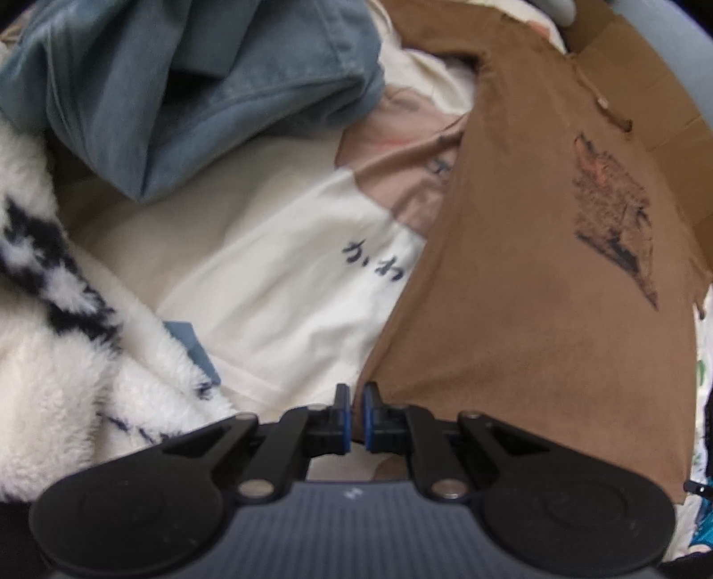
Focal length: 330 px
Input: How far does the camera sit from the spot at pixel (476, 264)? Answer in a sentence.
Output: From the viewpoint of this photo, the spot at pixel (476, 264) is 8.9 inches away.
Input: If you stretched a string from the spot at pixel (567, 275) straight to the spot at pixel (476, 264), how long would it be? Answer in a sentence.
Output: In the real scene, the spot at pixel (567, 275) and the spot at pixel (476, 264) are separated by 4.2 inches, point to point.
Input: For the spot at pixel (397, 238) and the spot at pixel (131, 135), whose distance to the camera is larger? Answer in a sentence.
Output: Depth comparison of the spot at pixel (397, 238) and the spot at pixel (131, 135): the farther is the spot at pixel (397, 238).
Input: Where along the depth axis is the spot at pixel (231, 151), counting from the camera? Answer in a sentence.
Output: The estimated depth of the spot at pixel (231, 151) from the camera is 7.6 inches.
